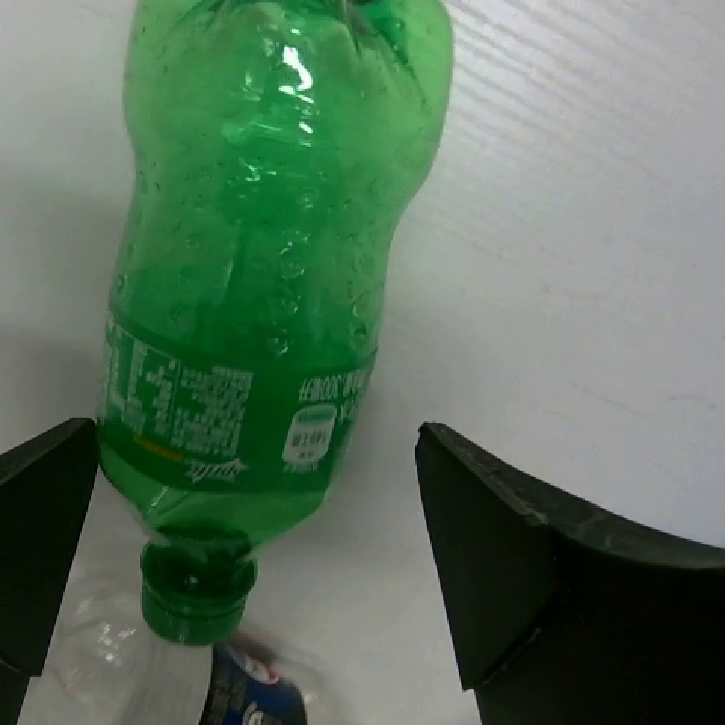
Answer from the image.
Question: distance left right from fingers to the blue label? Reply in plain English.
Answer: Maybe 3 millimetres to the left.

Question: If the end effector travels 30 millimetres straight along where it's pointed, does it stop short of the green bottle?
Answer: no

